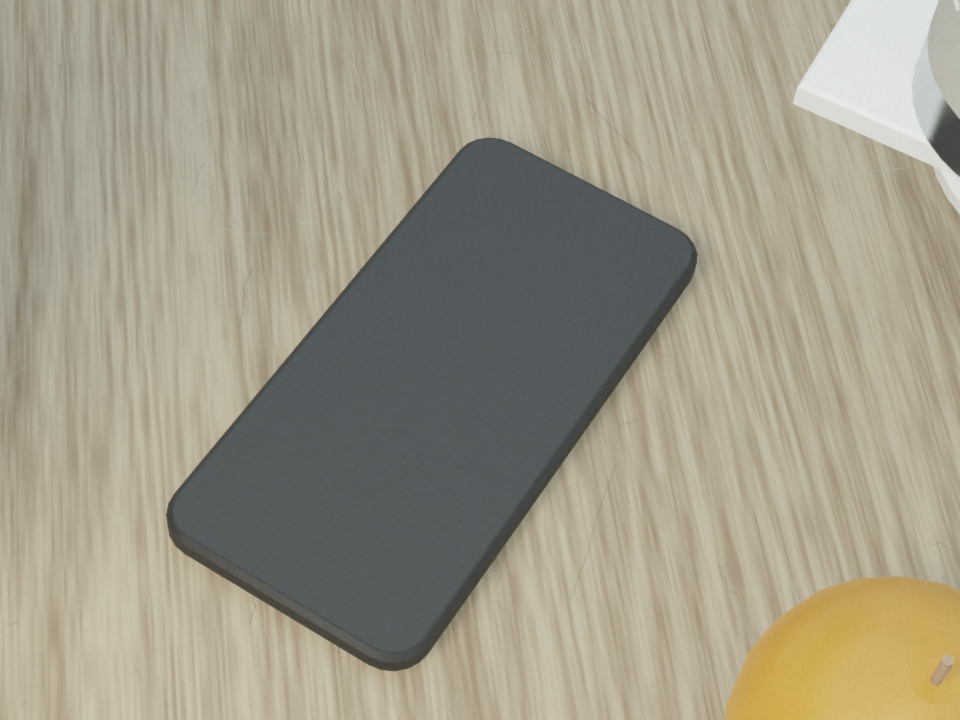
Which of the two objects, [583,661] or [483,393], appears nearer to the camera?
[583,661]

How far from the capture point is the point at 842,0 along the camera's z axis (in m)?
0.640

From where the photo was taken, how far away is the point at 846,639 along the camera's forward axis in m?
0.438

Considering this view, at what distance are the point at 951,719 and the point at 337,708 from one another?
0.497 feet

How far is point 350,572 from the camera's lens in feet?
1.657

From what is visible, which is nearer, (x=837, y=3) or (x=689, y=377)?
(x=689, y=377)

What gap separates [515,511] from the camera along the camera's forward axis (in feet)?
1.701

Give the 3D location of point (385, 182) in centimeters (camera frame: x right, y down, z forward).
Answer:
(-2.8, -5.2, 58.6)

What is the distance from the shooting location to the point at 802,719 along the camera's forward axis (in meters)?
0.432

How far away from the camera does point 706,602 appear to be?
51.7 cm

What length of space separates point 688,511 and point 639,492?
14 mm

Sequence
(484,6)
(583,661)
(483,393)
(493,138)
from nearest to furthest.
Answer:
(583,661) → (483,393) → (493,138) → (484,6)

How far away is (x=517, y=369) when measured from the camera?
54.3cm

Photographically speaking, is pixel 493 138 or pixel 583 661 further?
pixel 493 138

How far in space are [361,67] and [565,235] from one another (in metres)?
0.090

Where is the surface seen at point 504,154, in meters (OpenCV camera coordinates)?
(0.007, -0.060, 0.584)

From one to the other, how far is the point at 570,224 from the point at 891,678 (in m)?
0.189

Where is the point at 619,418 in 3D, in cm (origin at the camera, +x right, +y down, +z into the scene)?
(3.8, 1.6, 54.6)

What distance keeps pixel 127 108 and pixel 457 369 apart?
0.136m

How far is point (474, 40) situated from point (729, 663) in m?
0.218

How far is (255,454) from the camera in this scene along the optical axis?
52.2cm

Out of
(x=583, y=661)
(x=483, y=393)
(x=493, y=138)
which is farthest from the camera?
(x=493, y=138)

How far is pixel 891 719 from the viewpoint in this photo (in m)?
0.425
